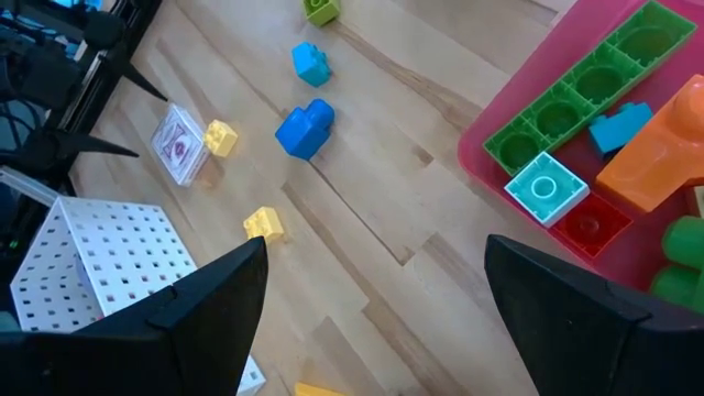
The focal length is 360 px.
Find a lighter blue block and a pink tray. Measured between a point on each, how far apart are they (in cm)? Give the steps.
Lighter blue block: pixel (546, 187), depth ≈ 20.9 cm
Pink tray: pixel (629, 262), depth ≈ 23.0 cm
Offset across the image ≈ 8.2 cm
Depth offset = 23.0 − 20.9 = 2.1 cm
Total distance = √(offset across the image² + depth offset²) = √(8.2² + 2.1²) = 8.5 cm
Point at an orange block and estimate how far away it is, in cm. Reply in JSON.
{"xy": [656, 165], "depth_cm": 18.1}
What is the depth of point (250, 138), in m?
0.424
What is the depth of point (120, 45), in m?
0.396
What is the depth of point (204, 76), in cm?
48.4
